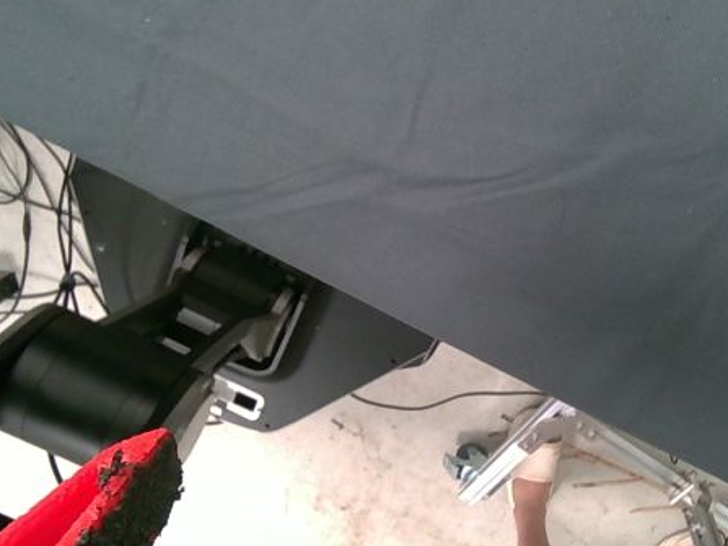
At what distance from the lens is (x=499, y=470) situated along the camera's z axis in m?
1.07

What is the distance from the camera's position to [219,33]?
0.28 meters

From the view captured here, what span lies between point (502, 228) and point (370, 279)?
73mm

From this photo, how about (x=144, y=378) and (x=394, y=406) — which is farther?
(x=394, y=406)

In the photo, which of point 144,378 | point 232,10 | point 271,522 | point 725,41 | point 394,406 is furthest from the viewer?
point 271,522

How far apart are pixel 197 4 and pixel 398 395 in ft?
3.00

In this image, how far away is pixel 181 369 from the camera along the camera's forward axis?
34.0cm

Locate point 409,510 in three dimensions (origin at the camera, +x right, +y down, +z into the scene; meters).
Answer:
(0.088, 0.454, 1.181)

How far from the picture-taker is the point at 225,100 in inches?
11.60

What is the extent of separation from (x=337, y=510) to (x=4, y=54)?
41.87 inches

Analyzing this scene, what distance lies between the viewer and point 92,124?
308mm

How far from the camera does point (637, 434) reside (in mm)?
334

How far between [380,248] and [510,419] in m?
0.87

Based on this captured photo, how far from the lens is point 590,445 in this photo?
3.568 feet

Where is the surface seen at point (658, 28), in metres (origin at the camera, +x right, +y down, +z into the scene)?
(0.123, -0.102, 0.250)

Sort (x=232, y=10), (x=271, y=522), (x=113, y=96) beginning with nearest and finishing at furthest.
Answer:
(x=232, y=10) < (x=113, y=96) < (x=271, y=522)

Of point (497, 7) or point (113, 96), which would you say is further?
point (113, 96)

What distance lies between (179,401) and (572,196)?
239mm

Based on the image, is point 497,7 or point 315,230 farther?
point 315,230

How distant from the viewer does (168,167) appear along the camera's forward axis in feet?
1.02

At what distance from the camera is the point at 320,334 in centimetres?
85.8

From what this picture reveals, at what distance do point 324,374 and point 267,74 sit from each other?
0.65 m

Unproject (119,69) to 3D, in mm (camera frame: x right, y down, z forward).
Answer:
(-109, -92, 296)
